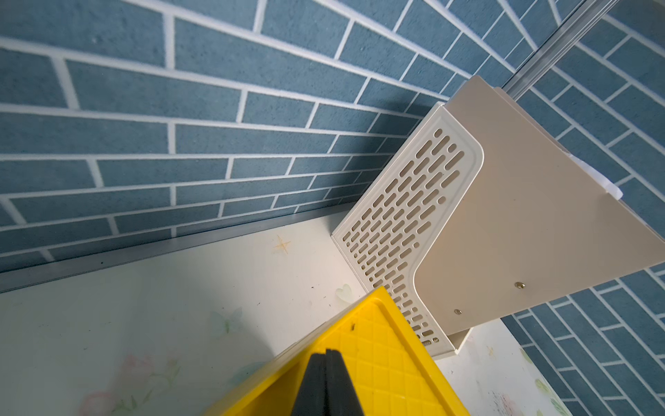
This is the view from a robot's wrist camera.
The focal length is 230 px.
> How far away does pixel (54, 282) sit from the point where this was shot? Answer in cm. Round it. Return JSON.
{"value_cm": 25}
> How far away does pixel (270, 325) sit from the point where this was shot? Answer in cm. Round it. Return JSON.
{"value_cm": 32}
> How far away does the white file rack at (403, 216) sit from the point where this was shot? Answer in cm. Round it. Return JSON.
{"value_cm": 35}
